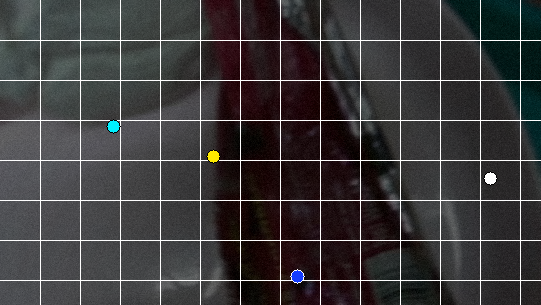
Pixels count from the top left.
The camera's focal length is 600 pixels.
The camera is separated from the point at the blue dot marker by 141 mm.
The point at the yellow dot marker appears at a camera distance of 156 mm.
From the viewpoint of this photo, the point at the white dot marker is 146 mm away.
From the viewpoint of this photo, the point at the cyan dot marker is 158 mm away.
